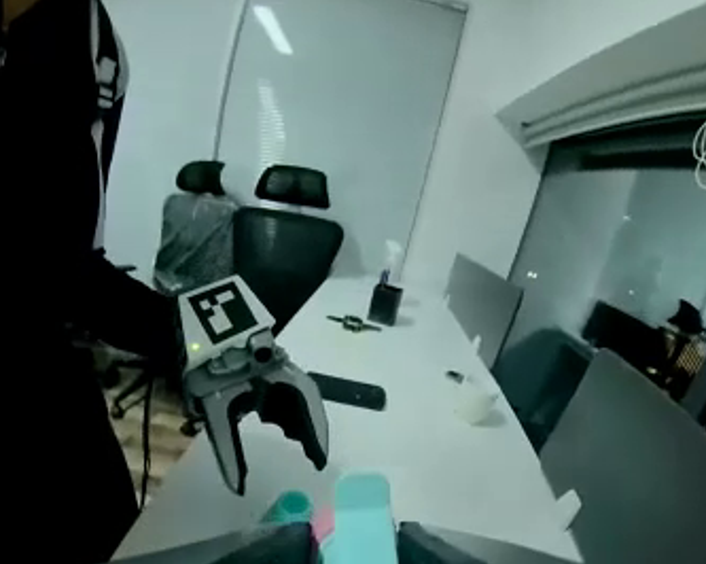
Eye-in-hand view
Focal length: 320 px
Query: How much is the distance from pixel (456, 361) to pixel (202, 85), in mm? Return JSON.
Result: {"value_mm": 1952}
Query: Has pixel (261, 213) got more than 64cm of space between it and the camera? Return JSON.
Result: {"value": true}
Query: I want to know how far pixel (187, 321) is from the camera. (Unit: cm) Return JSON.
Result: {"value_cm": 26.3}
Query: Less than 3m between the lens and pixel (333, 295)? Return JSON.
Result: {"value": true}
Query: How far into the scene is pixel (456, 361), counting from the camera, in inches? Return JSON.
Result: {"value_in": 34.1}
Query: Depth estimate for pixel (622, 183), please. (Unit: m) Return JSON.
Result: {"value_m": 1.287}
